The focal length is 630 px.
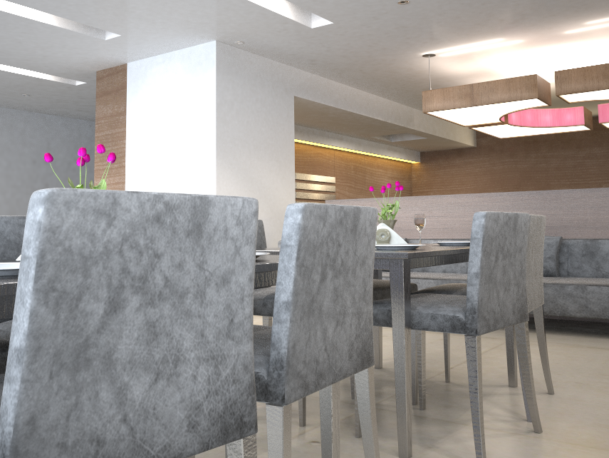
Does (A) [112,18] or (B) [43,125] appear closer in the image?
(A) [112,18]

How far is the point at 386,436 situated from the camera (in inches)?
88.8

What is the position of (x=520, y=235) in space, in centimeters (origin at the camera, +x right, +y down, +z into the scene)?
(74, 2, 221)

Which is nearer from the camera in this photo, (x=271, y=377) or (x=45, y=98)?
(x=271, y=377)

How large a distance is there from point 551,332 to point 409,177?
309 inches

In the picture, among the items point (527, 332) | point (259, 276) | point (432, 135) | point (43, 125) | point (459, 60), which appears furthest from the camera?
point (432, 135)

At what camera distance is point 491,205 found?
537 cm

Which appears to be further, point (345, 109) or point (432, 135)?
point (432, 135)

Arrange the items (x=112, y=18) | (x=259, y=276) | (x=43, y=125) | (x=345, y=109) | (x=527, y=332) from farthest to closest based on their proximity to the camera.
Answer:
1. (x=43, y=125)
2. (x=345, y=109)
3. (x=112, y=18)
4. (x=527, y=332)
5. (x=259, y=276)

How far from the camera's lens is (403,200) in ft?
19.1

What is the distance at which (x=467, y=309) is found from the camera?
200cm

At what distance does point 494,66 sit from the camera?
6.96m

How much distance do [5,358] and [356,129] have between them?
808 cm

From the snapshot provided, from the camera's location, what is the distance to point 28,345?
2.45 ft

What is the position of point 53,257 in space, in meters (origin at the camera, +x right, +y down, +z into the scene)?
(-0.30, 0.03, 0.75)

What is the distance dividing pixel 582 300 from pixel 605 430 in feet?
6.68

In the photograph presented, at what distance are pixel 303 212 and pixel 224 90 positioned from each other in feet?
16.0

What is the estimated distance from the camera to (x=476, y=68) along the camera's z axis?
704cm

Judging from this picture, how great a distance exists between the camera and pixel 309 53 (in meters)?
6.29

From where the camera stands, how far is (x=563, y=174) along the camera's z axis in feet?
34.8

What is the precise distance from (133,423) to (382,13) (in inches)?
189

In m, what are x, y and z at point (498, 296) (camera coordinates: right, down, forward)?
(0.63, 0.21, 2.10)

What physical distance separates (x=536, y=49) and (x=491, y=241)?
498cm
